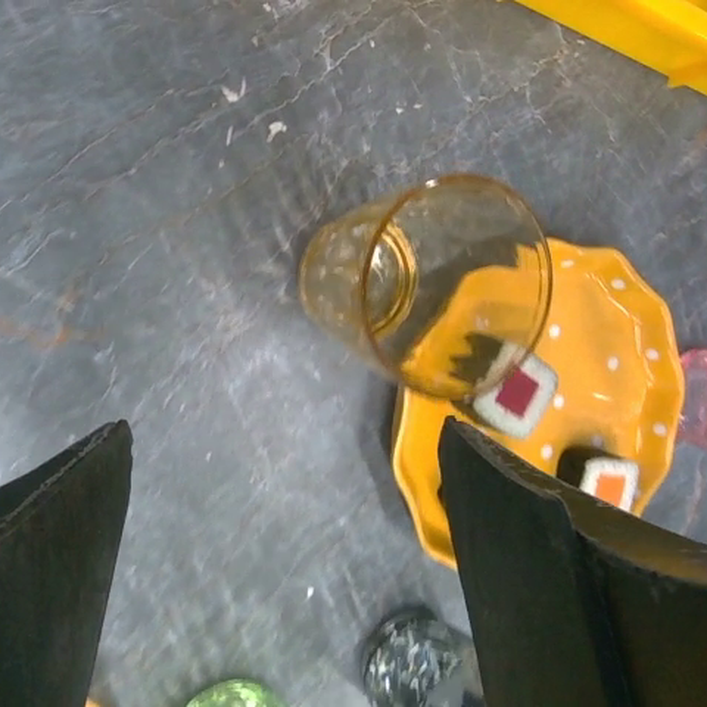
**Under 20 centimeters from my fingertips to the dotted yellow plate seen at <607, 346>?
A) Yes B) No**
B)

